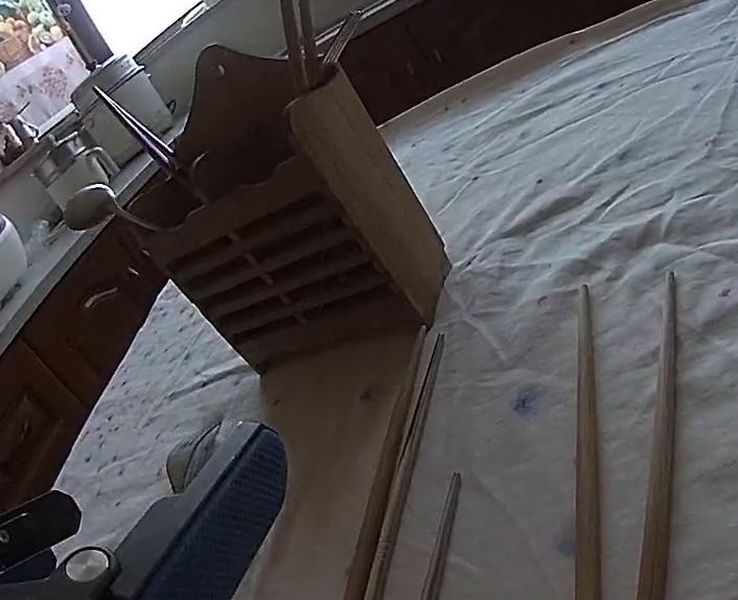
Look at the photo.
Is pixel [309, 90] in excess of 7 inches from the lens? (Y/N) Y
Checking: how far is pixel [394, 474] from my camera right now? 11.0 inches
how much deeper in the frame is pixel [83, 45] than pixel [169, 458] 74.6 inches
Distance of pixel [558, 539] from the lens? 8.0 inches
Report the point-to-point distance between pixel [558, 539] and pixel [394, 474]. 3.6 inches
